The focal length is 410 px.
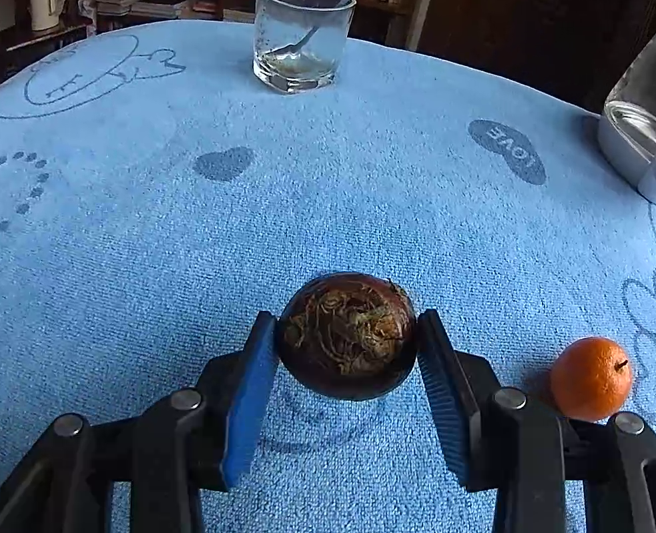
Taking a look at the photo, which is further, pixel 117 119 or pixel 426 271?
pixel 117 119

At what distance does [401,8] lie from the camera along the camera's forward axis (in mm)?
1348

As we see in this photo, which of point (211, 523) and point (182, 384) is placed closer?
point (211, 523)

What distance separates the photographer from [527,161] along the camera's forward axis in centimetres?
28.4

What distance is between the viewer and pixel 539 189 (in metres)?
0.259

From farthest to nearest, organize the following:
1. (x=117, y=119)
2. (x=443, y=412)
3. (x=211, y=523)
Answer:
(x=117, y=119), (x=211, y=523), (x=443, y=412)

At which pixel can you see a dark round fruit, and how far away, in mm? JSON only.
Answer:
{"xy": [349, 343], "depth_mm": 111}

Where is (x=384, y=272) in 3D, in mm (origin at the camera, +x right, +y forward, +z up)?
(27, 193, -3)

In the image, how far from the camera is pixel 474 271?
19.9cm

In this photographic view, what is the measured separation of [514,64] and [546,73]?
15.2 cm

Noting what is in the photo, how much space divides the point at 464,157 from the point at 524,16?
1599 mm

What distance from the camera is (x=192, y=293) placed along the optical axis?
6.55 inches

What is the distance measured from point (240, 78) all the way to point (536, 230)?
243 mm

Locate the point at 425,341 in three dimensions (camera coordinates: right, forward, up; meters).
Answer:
(0.026, 0.109, -0.021)

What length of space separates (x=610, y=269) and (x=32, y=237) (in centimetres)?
32.6

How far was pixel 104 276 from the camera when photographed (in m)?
0.161

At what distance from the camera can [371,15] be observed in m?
1.424

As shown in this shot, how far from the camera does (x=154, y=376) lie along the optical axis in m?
0.141
